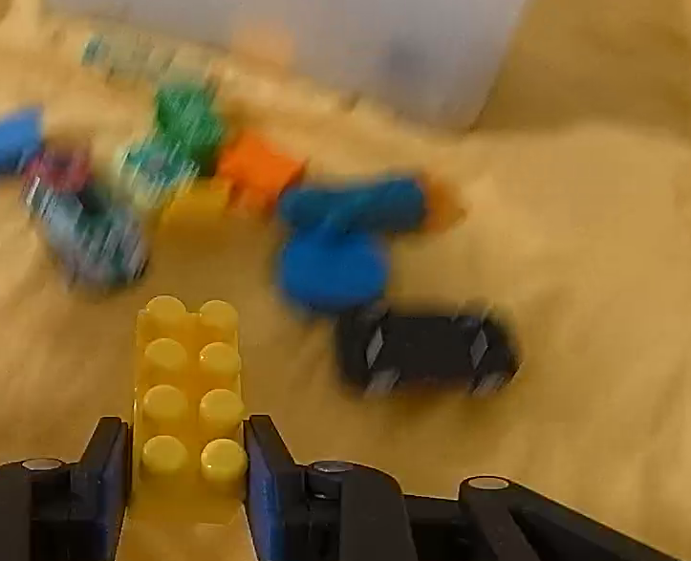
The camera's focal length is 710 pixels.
Who's farther from the camera here, the spot at (190, 402) or the surface at (653, 442)? Format: JSON
=> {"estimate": "surface at (653, 442)"}
Can you tell if the surface at (390, 263) is more than 10 cm away from the camera? Format: JSON
=> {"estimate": true}
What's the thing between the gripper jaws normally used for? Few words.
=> Building things as a toy
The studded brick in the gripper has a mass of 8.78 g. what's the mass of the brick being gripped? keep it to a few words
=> 8.78 g
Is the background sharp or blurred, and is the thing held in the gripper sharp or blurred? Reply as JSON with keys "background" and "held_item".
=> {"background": "blurred", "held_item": "sharp"}
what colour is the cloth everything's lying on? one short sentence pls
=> The cloth is a yellow-orange colour.
Estimate the distance between the camera and the surface at (126, 468). Report lengths in centimetres. Format: JSON
=> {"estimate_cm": 11.4}
